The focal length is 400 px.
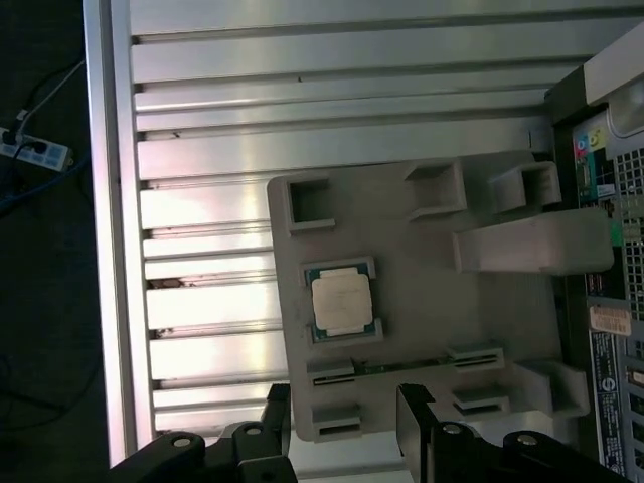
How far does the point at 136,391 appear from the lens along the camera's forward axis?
0.31 m

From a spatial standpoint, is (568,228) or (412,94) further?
(412,94)

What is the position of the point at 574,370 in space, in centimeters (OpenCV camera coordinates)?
(18.2, 8.9, 28.3)

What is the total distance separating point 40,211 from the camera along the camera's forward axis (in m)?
1.10

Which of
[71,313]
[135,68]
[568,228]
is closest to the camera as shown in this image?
[568,228]

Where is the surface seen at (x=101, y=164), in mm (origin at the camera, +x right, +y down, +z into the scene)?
(-174, -66, 314)

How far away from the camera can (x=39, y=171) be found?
1.10m

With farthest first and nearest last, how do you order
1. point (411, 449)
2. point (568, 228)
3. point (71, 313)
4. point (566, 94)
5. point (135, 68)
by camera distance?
point (71, 313) → point (135, 68) → point (566, 94) → point (568, 228) → point (411, 449)

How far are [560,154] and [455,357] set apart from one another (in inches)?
7.04

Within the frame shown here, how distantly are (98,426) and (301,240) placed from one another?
43.83 inches

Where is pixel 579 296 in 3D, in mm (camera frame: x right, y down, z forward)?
(201, 38, 306)

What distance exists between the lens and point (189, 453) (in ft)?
0.32

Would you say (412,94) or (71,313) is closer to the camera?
(412,94)

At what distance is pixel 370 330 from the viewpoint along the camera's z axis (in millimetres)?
299

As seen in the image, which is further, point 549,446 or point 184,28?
point 184,28

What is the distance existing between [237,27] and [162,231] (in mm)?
177

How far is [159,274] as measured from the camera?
316 mm

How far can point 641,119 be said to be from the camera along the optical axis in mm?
248

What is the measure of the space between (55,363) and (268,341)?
42.52 inches

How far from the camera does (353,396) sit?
308 millimetres

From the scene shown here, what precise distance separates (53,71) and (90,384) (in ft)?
2.93

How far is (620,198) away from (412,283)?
15.2 cm

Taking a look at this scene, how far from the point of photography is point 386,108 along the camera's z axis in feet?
1.06
